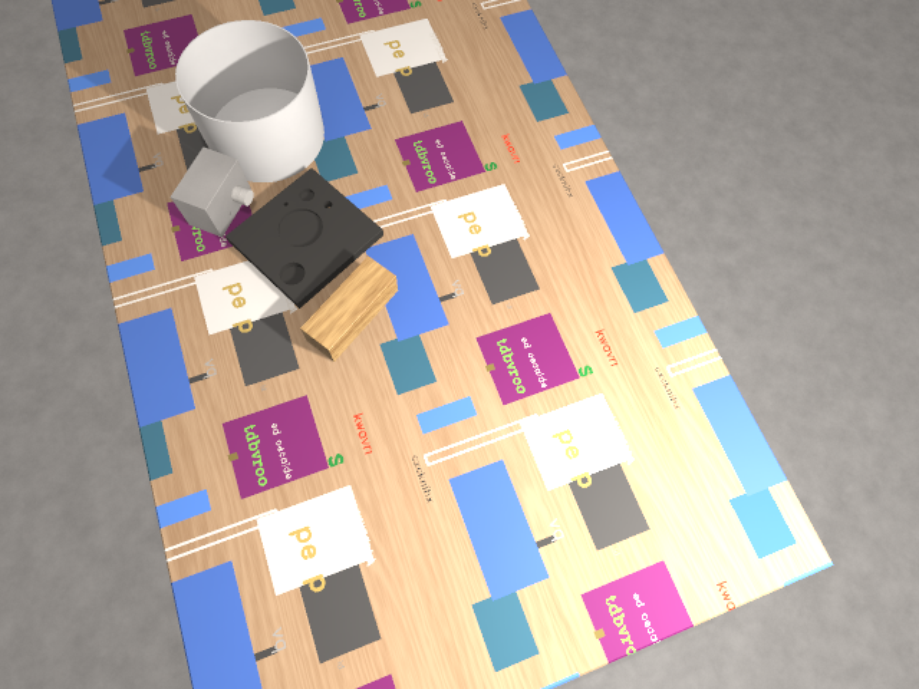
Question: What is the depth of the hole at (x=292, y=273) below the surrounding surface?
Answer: 1.0 cm

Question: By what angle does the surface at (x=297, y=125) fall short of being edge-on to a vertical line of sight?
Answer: 0°

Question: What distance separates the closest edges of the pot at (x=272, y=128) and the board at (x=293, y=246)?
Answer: 1.4 cm

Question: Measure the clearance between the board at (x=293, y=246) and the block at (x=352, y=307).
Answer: 2.5 cm

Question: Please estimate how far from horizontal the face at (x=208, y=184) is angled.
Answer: 0°

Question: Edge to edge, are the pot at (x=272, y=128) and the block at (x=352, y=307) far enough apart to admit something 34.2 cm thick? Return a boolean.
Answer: False

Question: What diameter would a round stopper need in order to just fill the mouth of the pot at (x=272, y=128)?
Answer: 14.8 cm

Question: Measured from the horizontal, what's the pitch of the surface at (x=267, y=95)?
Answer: 2°

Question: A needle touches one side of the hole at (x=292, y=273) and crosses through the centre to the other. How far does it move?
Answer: 3.0 cm

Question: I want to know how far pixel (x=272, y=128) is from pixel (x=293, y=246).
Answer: 13.6 cm

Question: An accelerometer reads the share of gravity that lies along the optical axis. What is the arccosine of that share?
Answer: 21°

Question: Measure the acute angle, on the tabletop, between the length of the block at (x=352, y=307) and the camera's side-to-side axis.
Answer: 53°

